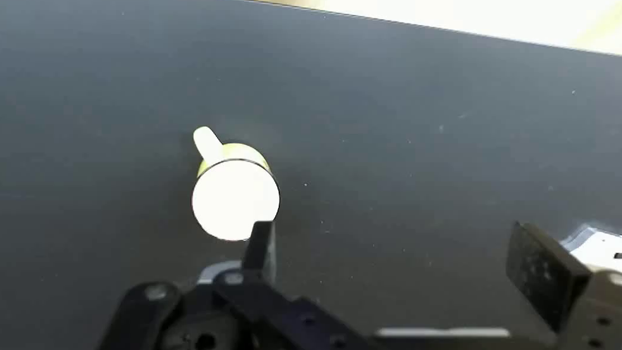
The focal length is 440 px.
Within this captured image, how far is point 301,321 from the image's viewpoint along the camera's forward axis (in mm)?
90

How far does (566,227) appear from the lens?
67.6 cm

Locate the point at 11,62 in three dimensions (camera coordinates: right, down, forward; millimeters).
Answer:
(-310, -117, 457)

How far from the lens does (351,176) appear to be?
0.576 meters

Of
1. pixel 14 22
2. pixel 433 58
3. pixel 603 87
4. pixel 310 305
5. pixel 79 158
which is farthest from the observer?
pixel 603 87

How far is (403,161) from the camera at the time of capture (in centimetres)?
58.3

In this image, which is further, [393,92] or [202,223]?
[393,92]

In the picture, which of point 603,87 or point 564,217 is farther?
point 564,217

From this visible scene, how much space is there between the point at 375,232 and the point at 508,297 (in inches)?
10.84

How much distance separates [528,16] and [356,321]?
1.046 metres

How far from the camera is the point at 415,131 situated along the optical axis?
57.2 centimetres

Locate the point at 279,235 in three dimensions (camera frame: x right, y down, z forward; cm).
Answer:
(-4.2, 8.2, 58.4)

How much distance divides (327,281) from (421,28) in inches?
14.20

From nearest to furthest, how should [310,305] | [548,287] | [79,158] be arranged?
[310,305] < [548,287] < [79,158]

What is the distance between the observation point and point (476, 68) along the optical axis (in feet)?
1.831

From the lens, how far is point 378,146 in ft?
1.867

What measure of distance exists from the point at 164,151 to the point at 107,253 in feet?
0.502

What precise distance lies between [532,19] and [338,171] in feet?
3.287

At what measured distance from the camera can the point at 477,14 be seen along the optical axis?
1217mm

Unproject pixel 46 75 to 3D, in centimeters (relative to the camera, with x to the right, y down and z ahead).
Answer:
(-28.0, -10.5, 46.7)

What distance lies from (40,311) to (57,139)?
0.231 meters

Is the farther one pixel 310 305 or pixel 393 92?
pixel 393 92

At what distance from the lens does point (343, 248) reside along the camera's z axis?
61.1 cm
